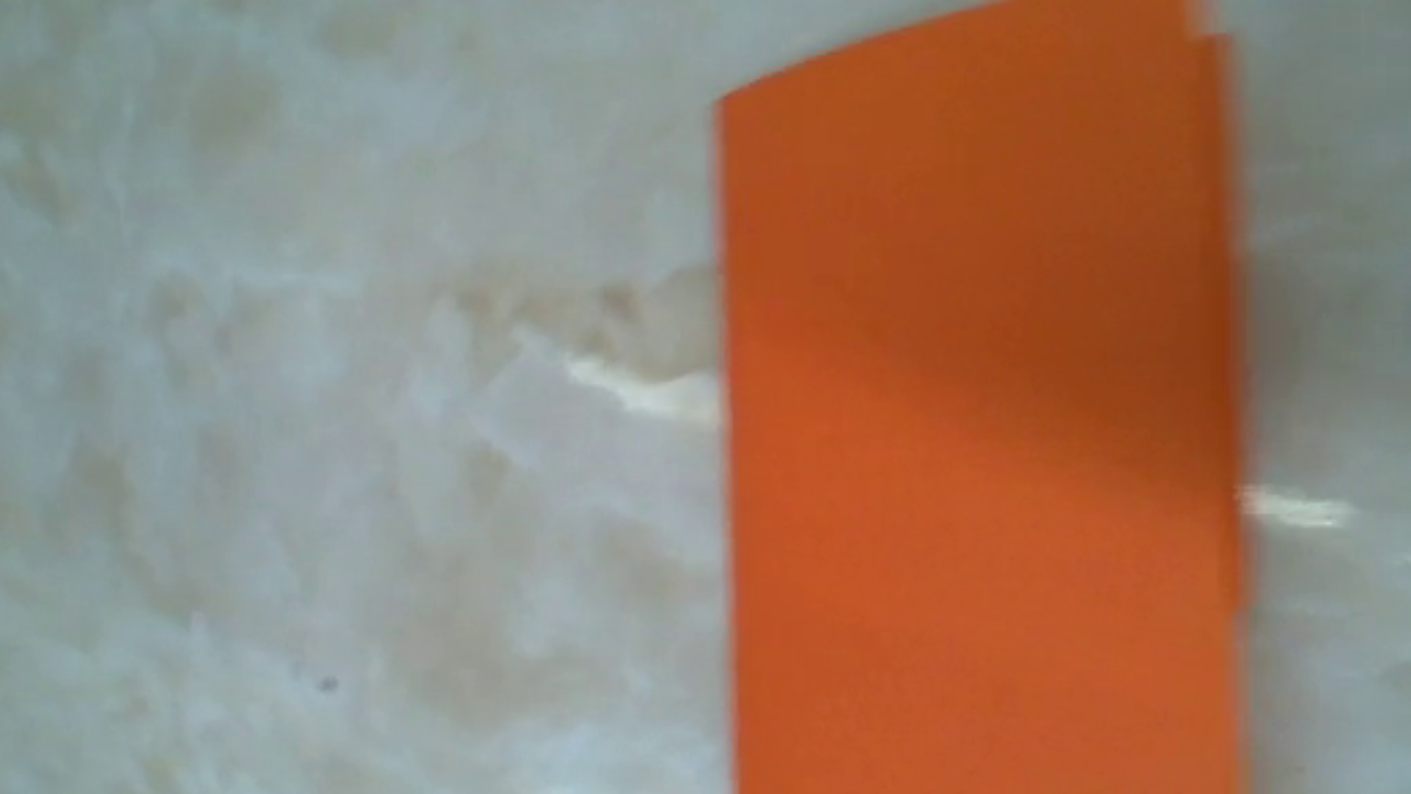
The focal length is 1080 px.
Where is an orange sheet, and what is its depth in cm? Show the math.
Pixel: (981, 256)
Endpoints: (733, 536), (1235, 523)
Apparent size = √((1235 - 733)² + (536 - 523)²) = 502 px
Physical size ≈ 9.4 cm
Depth = focal length × physical size / apparent size = 1080 × 9.4 / 502 = 20.2 cm
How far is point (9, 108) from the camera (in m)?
0.304
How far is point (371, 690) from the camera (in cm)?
26.0
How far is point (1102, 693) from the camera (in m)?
0.199
